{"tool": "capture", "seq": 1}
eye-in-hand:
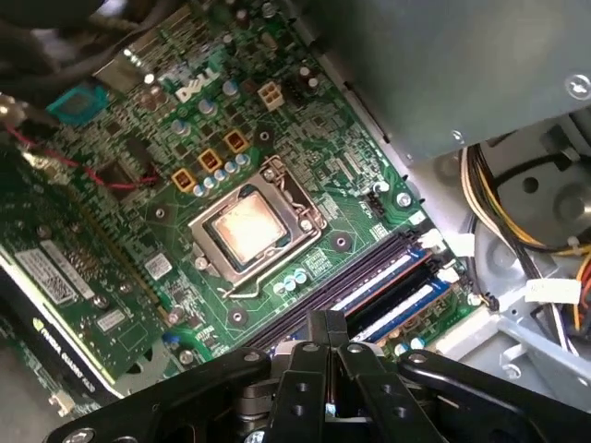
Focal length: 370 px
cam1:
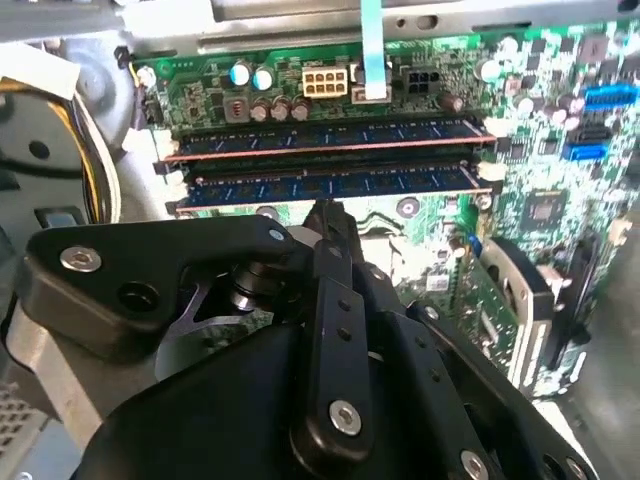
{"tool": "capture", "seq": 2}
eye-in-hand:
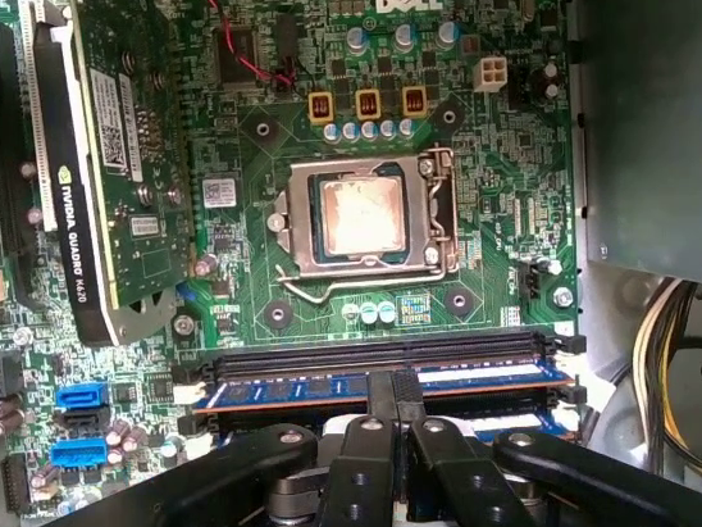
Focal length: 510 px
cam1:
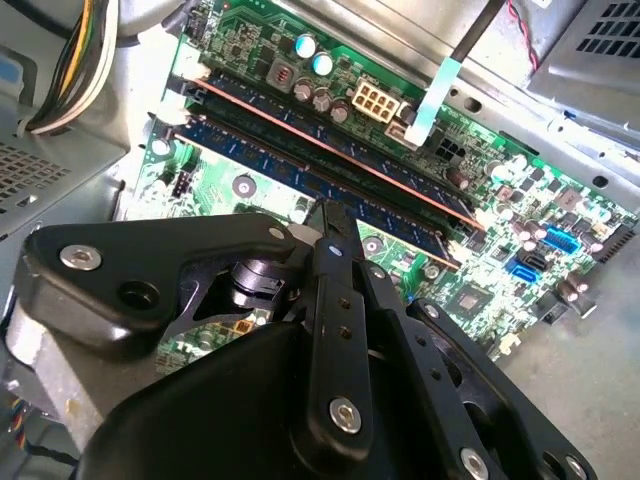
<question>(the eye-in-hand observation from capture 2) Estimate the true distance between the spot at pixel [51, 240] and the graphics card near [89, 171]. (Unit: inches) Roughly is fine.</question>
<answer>Around 3 inches</answer>
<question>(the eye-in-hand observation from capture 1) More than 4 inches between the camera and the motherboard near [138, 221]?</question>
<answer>Yes</answer>
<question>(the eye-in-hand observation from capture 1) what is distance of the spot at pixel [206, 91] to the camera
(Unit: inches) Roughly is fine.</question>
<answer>Around 8 inches</answer>
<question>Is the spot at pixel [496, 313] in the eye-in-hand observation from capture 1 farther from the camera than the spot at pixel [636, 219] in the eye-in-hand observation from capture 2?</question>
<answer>Yes</answer>
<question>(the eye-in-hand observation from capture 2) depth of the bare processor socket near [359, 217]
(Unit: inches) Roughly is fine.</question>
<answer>Around 8 inches</answer>
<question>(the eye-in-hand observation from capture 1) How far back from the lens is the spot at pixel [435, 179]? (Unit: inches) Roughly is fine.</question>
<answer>Around 9 inches</answer>
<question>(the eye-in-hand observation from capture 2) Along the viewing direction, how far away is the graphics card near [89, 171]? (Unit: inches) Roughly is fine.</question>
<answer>Around 5 inches</answer>
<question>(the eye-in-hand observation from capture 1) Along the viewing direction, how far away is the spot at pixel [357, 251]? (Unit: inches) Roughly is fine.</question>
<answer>Around 8 inches</answer>
